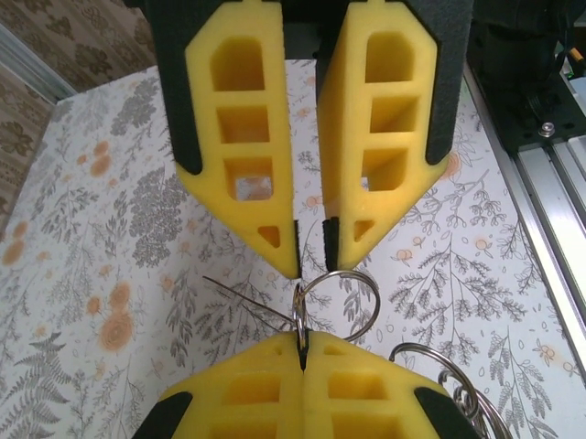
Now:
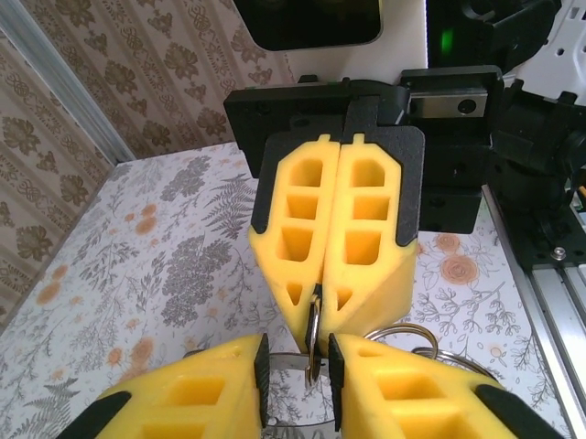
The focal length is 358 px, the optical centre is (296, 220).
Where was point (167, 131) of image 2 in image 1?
[103, 54]
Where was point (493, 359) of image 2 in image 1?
[479, 252]
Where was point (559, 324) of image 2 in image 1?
[547, 206]
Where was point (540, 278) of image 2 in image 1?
[527, 160]
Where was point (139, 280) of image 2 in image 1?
[104, 225]
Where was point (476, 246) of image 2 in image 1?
[457, 135]
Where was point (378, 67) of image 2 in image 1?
out of view
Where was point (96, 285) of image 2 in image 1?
[61, 237]
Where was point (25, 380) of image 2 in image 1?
[9, 342]
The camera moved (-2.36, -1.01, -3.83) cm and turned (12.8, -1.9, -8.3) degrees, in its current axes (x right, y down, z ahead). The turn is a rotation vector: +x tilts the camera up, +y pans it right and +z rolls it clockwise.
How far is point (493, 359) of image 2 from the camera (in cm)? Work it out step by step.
Same point in image 1: (479, 252)
Lens distortion: small
Without the rotation = (479, 252) rotated by (-12.8, 1.9, 8.3) degrees = (492, 366)
Shift in y = 366 - 359 = 7 px, too small to triangulate
Depth by eye ~ 33.0 cm
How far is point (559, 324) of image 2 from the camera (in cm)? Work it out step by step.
Same point in image 1: (547, 206)
Lens distortion: small
Without the rotation = (547, 206) rotated by (-12.8, 1.9, 8.3) degrees = (566, 327)
Shift in x = 566 - 559 = 7 px, too small to triangulate
Depth by eye ~ 33.6 cm
